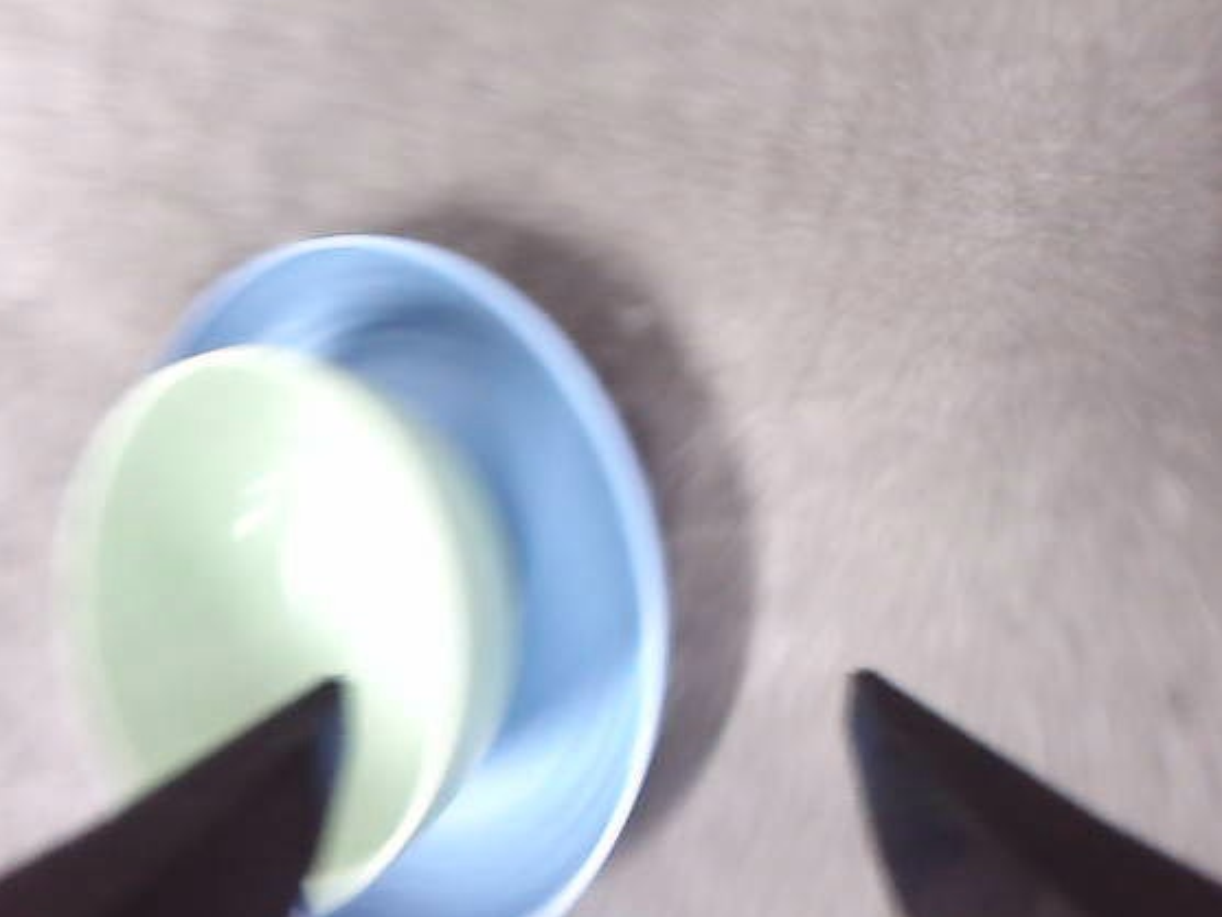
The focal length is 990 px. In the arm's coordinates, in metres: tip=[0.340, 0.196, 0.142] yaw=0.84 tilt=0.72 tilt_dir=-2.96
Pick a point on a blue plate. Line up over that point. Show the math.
Blue plate: at (426, 323)
Where the gripper would land: (893, 626)
Error right in the image ≈ -0.124 m
Error up in the image ≈ 0.075 m
Image right, in the arm's axes = (cos(yaw), sin(yaw)) = (cos(0.84), sin(0.84)) = (0.667, 0.745)
Image up, in the arm's axes = (-sin(yaw), cos(yaw)) = (-0.745, 0.667)
Move = error right × image right + error up × image up = -0.124 × (0.667, 0.745) + 0.075 × (-0.745, 0.667) = (-0.139, -0.042) m
New position = tip + move = (0.340, 0.196) + (-0.139, -0.042) = (0.201, 0.154) m
Distance to move = √((-0.139)² + (-0.042)²) = 0.145 m
Lined up before moving (within 0.02 m)? 0.145 ≥ 0.02, so no
